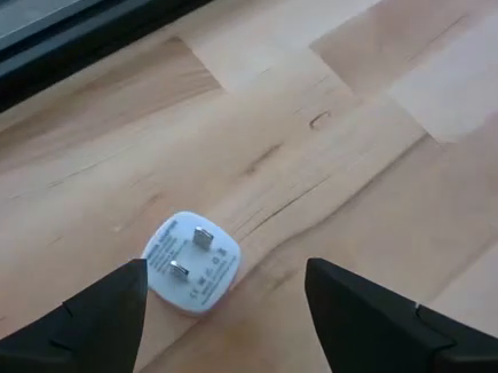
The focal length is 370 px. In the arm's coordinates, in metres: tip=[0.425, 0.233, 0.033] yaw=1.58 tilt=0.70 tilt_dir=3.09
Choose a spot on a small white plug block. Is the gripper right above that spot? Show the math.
Small white plug block: pixel (191, 263)
Where the gripper would land: (225, 277)
Error right in the picture ≈ -0.011 m
Error up in the picture ≈ 0.004 m
Picture right, in the arm's axes = (cos(yaw), sin(yaw)) = (cos(1.58), sin(1.58)) = (-0.009, 1.000)
Picture up, in the arm's axes = (-sin(yaw), cos(yaw)) = (-1.000, -0.009)
Move = error right × picture right + error up × picture up = -0.011 × (-0.009, 1.000) + 0.004 × (-1.000, -0.009) = (-0.004, -0.011) m
New position = tip + move = (0.425, 0.233) + (-0.004, -0.011) = (0.421, 0.222) m
Length of the move = √((-0.004)² + (-0.011)²) = 0.012 m
Lined up (within 0.02 m)? 0.012 < 0.02, so yes
